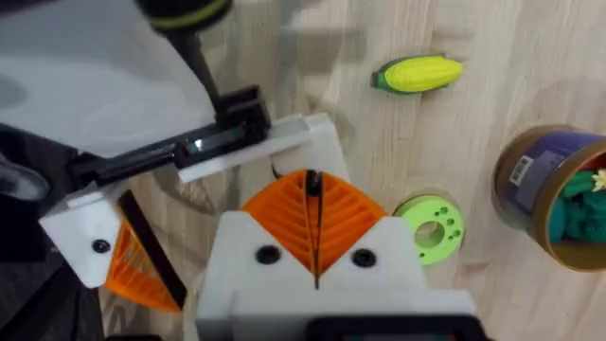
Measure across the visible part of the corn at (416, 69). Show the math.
Actual size ≈ 3.6 cm
Endpoints: (415, 56), (418, 93)
Size in pixels = √((418 - 415)² + (93 - 56)²) = 37 px
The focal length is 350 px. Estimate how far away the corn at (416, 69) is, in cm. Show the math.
Distance = focal length · actual size / size in pixels = 350 · 3.6 / 37 = 34.1 cm
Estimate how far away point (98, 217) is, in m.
0.200
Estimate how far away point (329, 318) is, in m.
0.095
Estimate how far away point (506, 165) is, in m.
0.398
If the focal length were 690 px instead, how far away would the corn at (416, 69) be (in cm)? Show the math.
Distance = focal length · actual size / size in pixels = 690 · 3.6 / 37 = 67.1 cm
